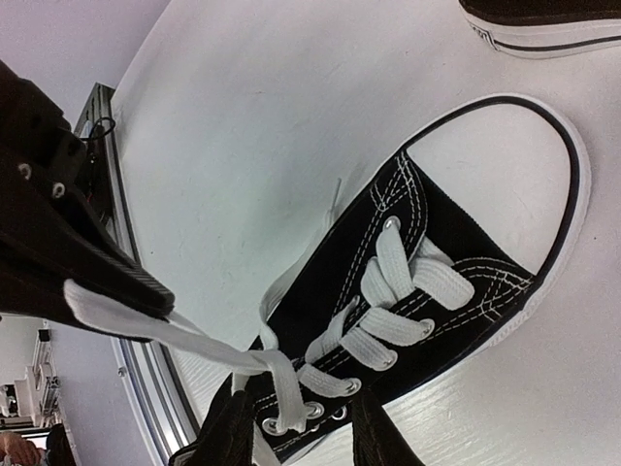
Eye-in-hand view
From the tips of the fingers, how far forward along the approach axis is the top eyelets at x=315, y=413? Around 0.009 metres
distance left right from fingers to the top eyelets at x=315, y=413? Right: 0.002 metres
Report the top eyelets at x=315, y=413's offset above or below the gripper's aim line in the tool frame. Down: 0.020 metres
